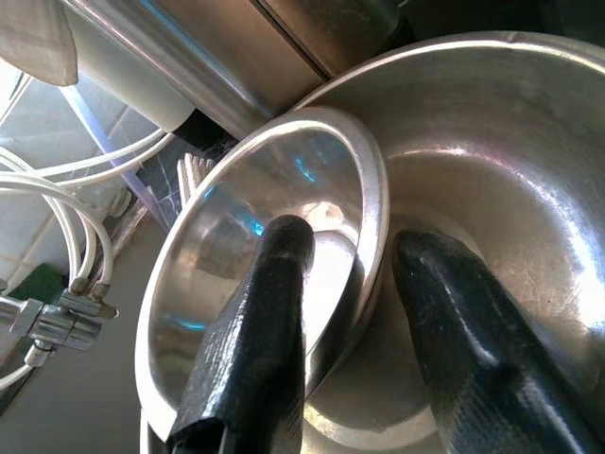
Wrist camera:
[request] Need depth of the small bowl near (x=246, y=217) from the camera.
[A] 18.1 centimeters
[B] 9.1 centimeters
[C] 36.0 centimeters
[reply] A
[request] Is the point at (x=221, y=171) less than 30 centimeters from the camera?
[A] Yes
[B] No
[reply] A
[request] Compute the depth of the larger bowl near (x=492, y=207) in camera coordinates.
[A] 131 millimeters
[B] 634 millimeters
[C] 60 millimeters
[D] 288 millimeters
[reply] A
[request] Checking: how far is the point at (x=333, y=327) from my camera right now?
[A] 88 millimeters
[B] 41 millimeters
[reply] A
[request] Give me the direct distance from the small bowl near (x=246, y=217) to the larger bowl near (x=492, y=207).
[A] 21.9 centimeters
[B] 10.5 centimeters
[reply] B
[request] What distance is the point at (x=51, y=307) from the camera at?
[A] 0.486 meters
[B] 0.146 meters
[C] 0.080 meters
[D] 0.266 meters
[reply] D
